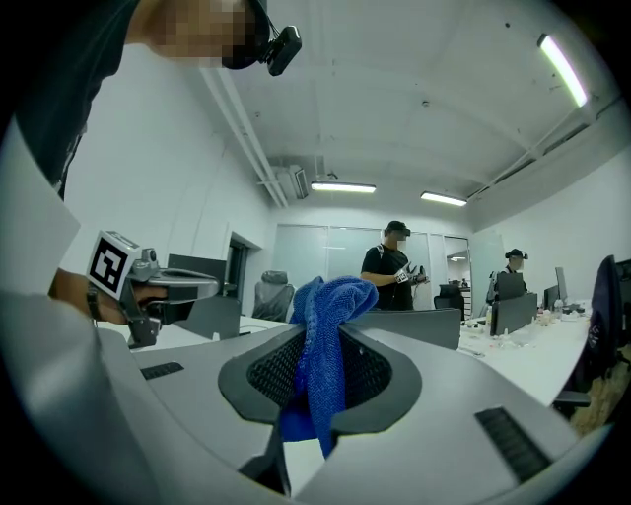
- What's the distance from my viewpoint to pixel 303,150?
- 2.36 m.
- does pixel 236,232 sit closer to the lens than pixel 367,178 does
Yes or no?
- Yes.
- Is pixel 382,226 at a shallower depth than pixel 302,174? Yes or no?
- No.
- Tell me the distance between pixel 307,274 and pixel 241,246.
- 1.39 m.
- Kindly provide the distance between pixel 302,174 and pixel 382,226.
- 1.88 m.
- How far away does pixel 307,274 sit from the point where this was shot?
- 2.86 m.
